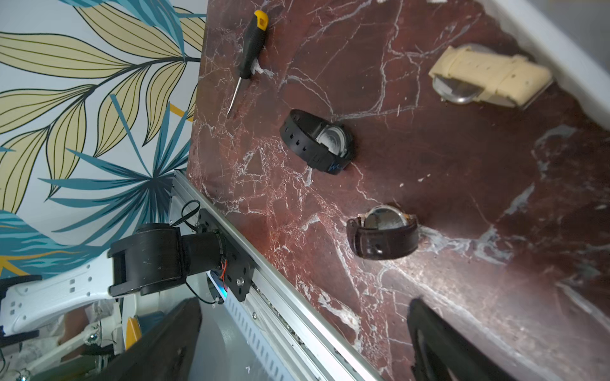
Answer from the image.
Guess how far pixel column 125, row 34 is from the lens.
17.4 in
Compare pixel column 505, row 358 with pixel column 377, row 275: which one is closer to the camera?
pixel column 505, row 358
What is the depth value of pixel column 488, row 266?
5.8 in
